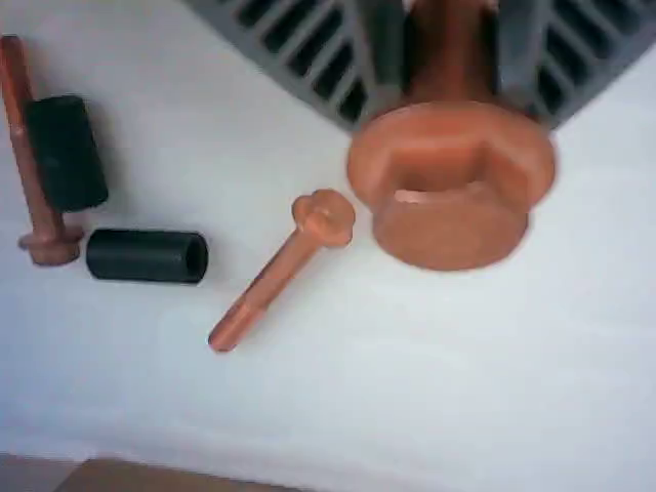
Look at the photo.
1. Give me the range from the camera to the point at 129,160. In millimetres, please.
about 233 millimetres
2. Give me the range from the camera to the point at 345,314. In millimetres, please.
about 247 millimetres
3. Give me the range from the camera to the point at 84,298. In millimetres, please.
about 235 millimetres
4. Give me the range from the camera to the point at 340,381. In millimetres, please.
about 251 millimetres
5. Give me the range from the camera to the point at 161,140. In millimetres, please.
about 232 millimetres
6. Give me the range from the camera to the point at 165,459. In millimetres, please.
about 232 millimetres
